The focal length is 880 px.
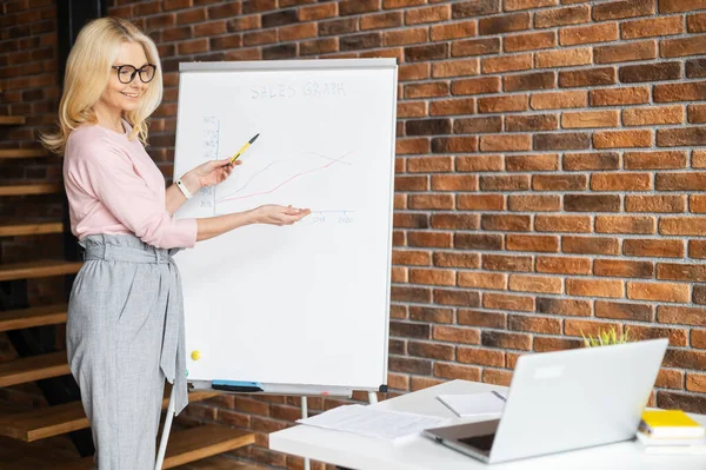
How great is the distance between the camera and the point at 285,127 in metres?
2.82

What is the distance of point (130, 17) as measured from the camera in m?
4.23

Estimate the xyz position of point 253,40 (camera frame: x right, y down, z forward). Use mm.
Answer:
(-427, -833, 3787)

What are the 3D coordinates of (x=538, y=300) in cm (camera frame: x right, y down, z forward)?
(65, 23, 307)

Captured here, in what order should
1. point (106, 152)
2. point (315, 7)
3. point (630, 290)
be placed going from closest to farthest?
point (106, 152) < point (630, 290) < point (315, 7)

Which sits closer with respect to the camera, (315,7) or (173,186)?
(173,186)

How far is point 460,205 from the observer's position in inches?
128

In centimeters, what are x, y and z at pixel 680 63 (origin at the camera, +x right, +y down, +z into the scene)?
(102, -53, 274)

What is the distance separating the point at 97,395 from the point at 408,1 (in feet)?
6.09

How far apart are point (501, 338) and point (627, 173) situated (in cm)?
74

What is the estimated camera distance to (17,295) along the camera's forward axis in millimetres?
4133

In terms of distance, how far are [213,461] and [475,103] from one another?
2.01 meters

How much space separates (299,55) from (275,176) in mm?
1005

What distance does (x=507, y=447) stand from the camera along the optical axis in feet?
4.97

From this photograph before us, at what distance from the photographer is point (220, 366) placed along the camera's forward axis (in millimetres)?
2793

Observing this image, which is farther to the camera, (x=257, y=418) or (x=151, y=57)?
(x=257, y=418)

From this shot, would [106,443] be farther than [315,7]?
No

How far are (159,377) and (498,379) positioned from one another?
1273 mm

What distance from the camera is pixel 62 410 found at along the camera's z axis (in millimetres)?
3670

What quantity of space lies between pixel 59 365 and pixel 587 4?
101 inches

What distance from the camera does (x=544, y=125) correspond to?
9.93 feet

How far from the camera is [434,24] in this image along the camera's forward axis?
3.28 meters

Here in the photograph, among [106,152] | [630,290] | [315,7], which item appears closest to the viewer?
[106,152]
